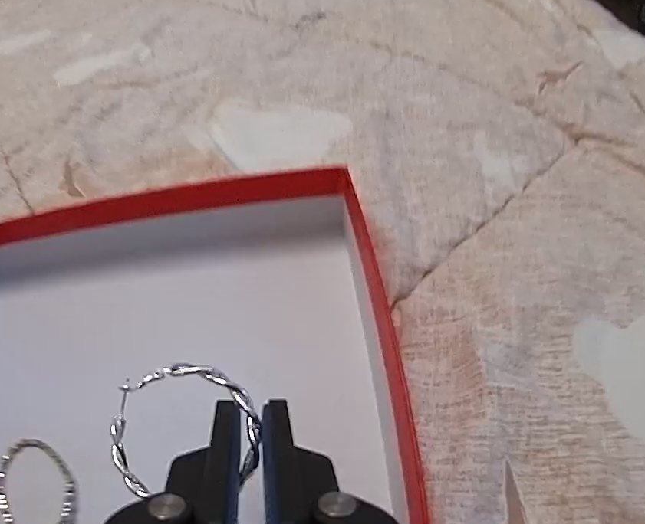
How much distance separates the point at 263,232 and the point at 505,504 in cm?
15.5

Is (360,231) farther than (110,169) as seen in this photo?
No

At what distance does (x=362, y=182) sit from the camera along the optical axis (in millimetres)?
244

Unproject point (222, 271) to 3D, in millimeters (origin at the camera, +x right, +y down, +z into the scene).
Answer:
(-46, 4, 215)

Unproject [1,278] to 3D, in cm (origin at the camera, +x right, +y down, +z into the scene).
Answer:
(-17.2, 0.7, 21.2)

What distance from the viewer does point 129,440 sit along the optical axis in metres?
0.17

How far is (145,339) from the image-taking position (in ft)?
0.64

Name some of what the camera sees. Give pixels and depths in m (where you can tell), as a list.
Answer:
- red box (136, 208): 0.203 m
- twisted silver hoop (182, 427)

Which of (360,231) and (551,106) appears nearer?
(360,231)

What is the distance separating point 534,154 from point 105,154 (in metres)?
0.27

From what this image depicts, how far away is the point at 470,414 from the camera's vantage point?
6.13 inches

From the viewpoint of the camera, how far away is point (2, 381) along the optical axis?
0.18 meters

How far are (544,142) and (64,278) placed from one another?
0.947 feet

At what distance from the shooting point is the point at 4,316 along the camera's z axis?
0.20 meters

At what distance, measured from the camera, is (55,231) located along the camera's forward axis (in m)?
0.20

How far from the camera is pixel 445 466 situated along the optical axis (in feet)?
0.47

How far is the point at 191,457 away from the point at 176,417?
91 millimetres

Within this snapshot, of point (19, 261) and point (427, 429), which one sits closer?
point (427, 429)
